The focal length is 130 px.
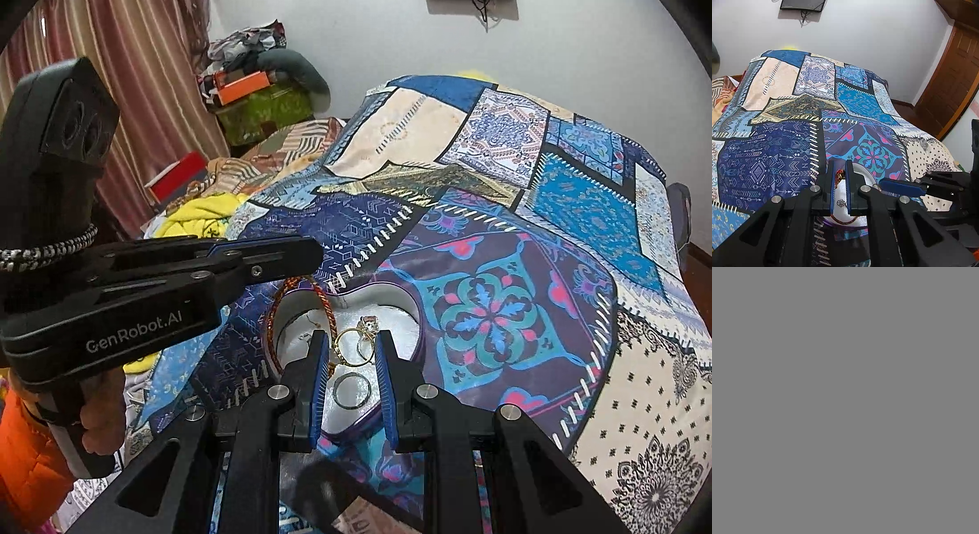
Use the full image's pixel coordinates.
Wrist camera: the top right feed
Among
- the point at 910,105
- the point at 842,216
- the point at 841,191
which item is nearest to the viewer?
the point at 842,216

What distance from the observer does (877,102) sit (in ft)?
1.989

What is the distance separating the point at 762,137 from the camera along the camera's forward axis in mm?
192

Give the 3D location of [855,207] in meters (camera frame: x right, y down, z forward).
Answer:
(0.006, 0.043, 0.065)

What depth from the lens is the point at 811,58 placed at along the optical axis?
21.94 inches

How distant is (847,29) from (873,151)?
1325mm

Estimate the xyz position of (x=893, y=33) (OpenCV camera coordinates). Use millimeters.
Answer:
(591, -1192, 1063)

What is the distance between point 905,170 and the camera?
25.1 cm

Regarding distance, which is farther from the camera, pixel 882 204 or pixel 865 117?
pixel 865 117

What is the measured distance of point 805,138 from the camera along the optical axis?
0.214 m

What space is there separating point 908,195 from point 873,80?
68.6 cm

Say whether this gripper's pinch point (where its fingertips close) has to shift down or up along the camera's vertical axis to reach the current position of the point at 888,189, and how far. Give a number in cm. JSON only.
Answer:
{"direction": "down", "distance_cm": 3.6}

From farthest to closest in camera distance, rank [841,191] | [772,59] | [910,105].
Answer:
[910,105], [772,59], [841,191]

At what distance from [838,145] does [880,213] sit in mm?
173

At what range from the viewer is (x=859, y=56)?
125.0 cm

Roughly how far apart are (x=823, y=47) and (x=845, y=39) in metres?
0.258

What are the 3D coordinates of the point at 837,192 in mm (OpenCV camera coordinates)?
(-9, 76, 150)

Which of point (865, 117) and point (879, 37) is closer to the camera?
point (865, 117)

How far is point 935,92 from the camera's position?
1553mm

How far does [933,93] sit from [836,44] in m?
1.622

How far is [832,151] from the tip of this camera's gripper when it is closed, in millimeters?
82

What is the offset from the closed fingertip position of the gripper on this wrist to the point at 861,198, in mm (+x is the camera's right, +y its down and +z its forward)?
(15, 7, -59)

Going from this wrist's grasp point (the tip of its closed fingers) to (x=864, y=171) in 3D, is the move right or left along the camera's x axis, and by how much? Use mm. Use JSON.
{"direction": "right", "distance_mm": 32}

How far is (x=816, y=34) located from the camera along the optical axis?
3.093 ft

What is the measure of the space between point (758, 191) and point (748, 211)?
0.046 meters

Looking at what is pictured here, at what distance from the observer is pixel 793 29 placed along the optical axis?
0.823 metres
